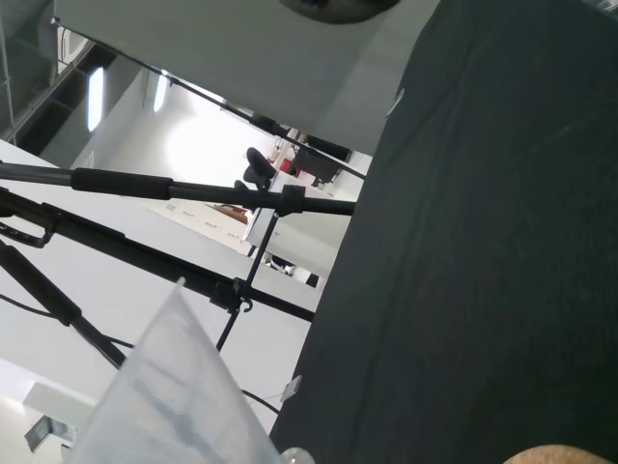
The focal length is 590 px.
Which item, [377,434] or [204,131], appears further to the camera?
[204,131]

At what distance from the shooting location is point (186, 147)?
6.356m

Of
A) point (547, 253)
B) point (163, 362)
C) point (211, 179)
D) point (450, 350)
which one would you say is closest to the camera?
point (163, 362)

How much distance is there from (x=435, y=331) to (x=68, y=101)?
6.490m

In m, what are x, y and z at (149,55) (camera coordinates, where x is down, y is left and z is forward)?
(-0.655, 0.598, 2.188)

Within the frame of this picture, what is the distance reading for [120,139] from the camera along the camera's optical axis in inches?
248.95

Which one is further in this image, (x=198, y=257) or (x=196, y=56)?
(x=198, y=257)

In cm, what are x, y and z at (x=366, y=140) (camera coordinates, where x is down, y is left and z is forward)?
(-35.4, -21.0, 225.6)

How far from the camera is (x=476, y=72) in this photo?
0.484 metres

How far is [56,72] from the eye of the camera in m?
6.057

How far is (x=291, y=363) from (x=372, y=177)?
1491 millimetres

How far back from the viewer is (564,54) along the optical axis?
0.330 metres

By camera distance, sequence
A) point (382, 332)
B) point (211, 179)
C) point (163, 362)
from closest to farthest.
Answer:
point (163, 362) → point (382, 332) → point (211, 179)

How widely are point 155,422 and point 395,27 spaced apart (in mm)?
1754

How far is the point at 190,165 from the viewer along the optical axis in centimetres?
634.6

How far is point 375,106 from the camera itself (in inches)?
81.20

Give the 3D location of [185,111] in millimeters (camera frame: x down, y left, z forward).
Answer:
(-1314, 1356, 6389)

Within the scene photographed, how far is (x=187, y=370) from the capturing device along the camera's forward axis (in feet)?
0.350

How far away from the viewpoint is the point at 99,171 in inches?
29.48

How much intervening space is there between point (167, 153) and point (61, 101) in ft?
3.775

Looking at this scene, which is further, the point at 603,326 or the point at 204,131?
the point at 204,131

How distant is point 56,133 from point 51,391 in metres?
4.757

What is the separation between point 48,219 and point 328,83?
54.71 inches
